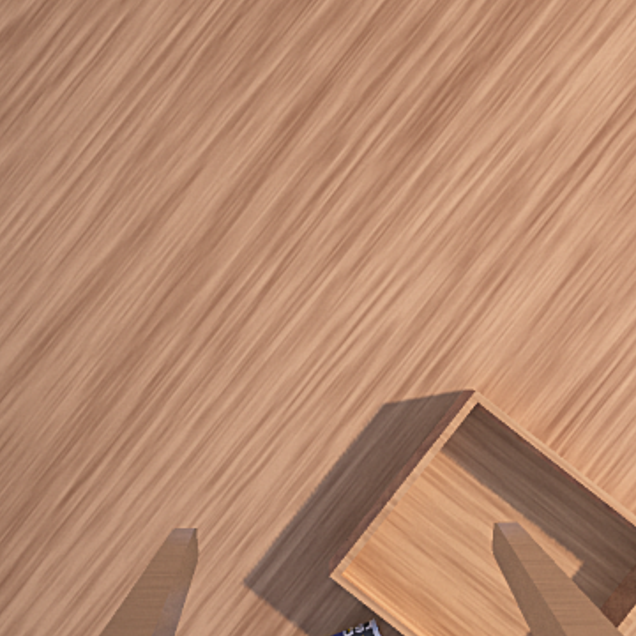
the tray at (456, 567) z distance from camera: 15 in
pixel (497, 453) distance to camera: 15 in
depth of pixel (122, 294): 16 in
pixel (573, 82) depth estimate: 16 in
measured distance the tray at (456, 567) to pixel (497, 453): 3 in
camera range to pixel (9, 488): 15 in
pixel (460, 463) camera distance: 15 in
